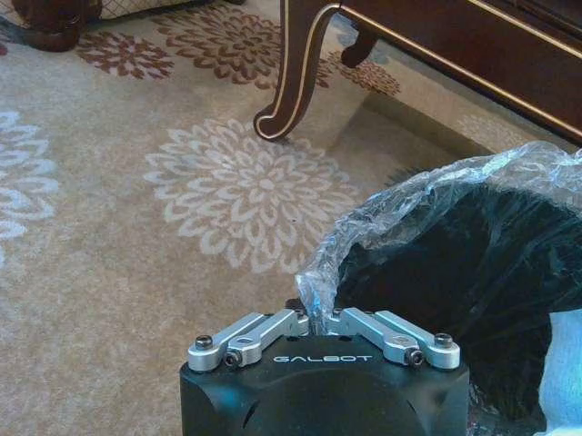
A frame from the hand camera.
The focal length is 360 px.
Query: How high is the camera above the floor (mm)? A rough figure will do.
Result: 463 mm.
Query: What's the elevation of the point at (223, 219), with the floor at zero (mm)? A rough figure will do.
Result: 0 mm.
